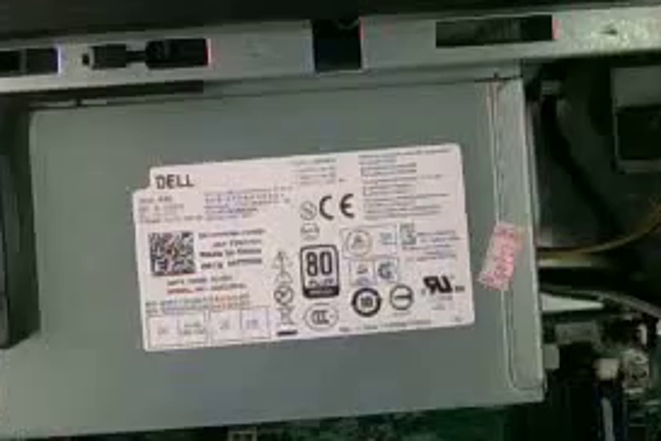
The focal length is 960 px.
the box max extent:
4 in
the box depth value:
9 in
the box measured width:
3 in
